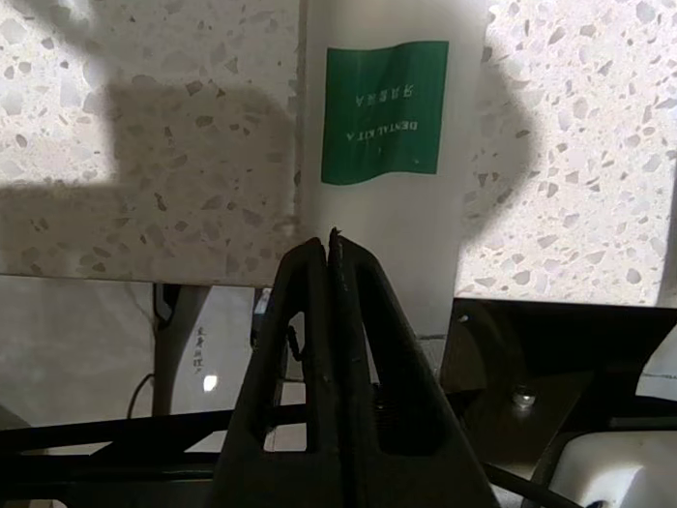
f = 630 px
**Question:** From this vantage point, how far off is the point at column 250, row 21?
A) 21.5 centimetres B) 55.7 centimetres C) 34.6 centimetres D) 13.3 centimetres
**Answer:** D)

**Question:** If you measured from the camera, would the point at column 480, row 22 or the point at column 61, row 374 be closer?
A) the point at column 61, row 374 B) the point at column 480, row 22
**Answer:** B)

**Question:** Depth estimate for the point at column 178, row 159, please.
A) 14.2 centimetres B) 27.5 centimetres
**Answer:** A)

**Question:** How far is the point at column 250, row 21 from the point at column 61, row 374?
A) 113.5 centimetres B) 57.6 centimetres C) 223.6 centimetres
**Answer:** A)

**Question:** What's the distance from my viewpoint to the point at column 47, row 142?
A) 28.2 centimetres B) 13.5 centimetres
**Answer:** B)

**Question:** Need depth of the point at column 78, row 257 from the camera.
A) 14.8 centimetres B) 6.8 centimetres
**Answer:** A)

